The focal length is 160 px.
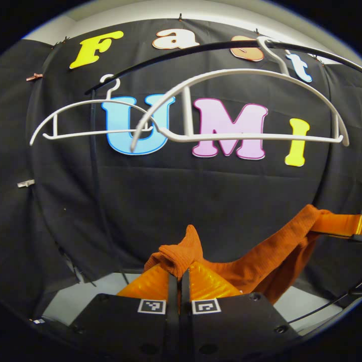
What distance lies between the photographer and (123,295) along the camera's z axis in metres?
0.071

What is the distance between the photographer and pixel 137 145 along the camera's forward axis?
0.651 meters

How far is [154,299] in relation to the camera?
7.1 cm

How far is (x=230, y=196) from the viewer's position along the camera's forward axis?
73.4cm

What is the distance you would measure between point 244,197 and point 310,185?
19.31 inches

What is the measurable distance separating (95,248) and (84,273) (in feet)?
1.100

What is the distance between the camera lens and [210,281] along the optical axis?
0.093 metres

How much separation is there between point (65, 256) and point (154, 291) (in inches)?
45.40

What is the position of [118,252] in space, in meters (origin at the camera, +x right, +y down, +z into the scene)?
(-0.399, 0.516, 0.870)

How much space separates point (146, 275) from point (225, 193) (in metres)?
0.669

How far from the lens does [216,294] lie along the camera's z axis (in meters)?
0.077

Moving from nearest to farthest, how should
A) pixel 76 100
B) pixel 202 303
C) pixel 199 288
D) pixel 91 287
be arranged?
1. pixel 202 303
2. pixel 199 288
3. pixel 76 100
4. pixel 91 287

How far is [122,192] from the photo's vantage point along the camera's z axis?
72.1 centimetres

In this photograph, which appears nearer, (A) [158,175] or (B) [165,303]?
(B) [165,303]

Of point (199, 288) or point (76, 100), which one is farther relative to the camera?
point (76, 100)

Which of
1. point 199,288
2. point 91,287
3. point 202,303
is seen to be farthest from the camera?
point 91,287

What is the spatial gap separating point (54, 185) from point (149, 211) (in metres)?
0.557

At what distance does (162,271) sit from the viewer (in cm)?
10.9

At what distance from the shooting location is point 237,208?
29.77 inches

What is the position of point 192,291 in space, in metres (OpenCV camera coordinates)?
(0.008, 0.082, 0.082)

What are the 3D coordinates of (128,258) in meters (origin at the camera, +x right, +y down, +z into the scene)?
(-0.339, 0.575, 0.888)

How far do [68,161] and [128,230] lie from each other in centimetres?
52.0

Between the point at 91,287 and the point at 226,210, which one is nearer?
the point at 226,210
